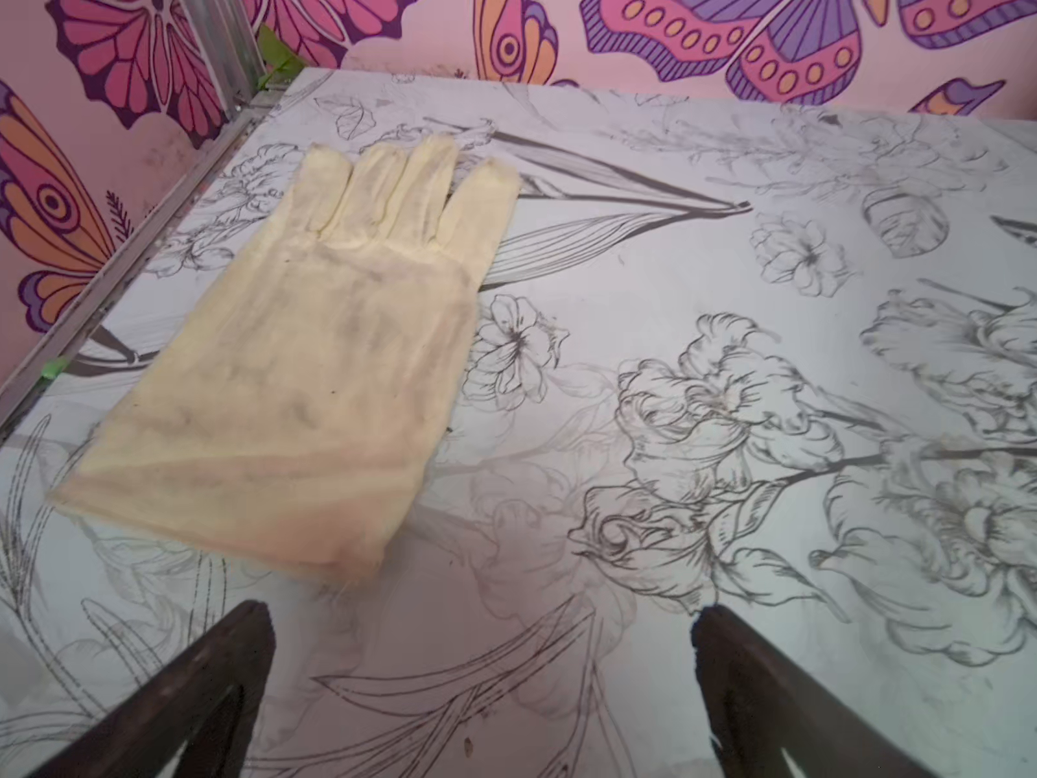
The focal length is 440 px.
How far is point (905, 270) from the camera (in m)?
0.238
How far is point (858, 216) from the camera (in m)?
0.264
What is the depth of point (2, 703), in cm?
13.3
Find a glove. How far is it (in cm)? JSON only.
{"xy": [314, 351], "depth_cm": 19.7}
